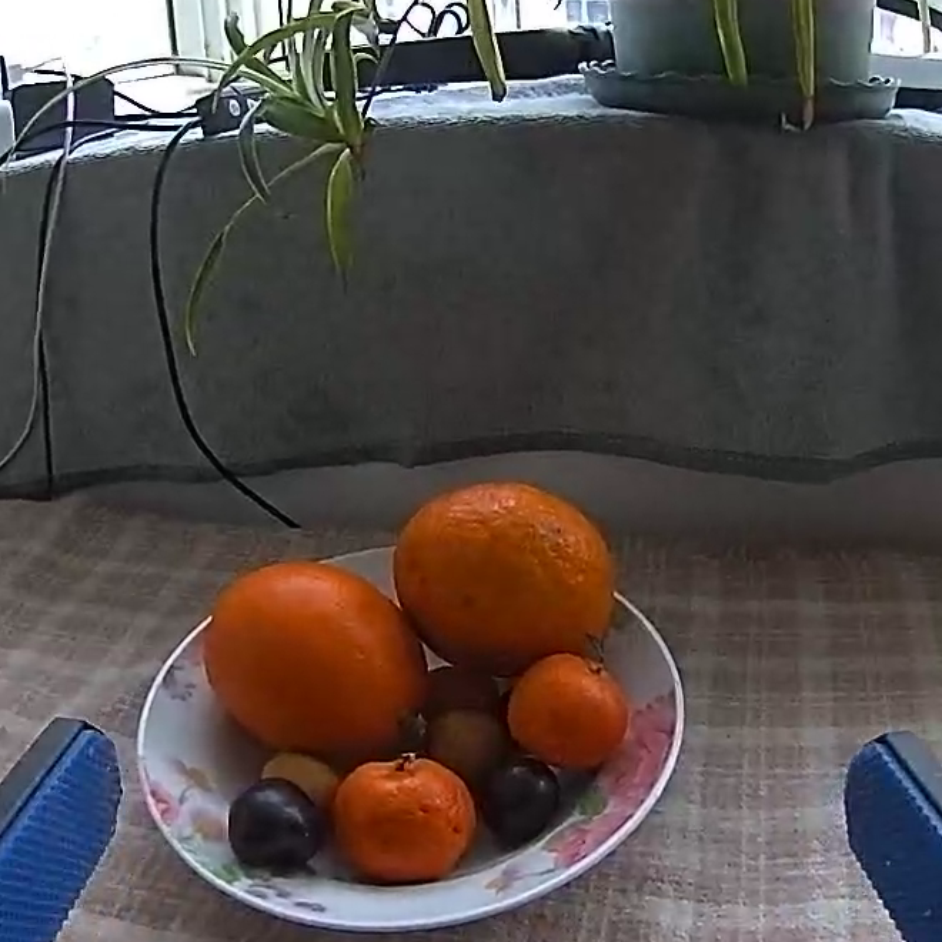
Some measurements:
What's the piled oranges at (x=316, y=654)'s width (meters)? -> around 0.074 m
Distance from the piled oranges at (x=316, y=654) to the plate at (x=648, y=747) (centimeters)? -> around 10.7 cm
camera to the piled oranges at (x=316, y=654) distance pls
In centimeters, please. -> around 26.6 cm
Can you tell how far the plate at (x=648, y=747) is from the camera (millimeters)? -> around 260 mm
